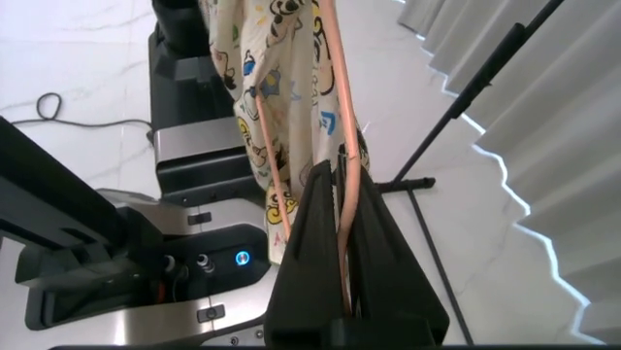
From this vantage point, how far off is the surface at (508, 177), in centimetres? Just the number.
146.3

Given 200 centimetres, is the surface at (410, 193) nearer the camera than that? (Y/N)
Y.

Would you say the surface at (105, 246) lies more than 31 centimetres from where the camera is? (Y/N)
N.

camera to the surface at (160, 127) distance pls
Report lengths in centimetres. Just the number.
41.6

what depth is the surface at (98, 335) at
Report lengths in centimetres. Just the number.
27.2

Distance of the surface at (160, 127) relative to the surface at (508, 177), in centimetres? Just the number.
154.5

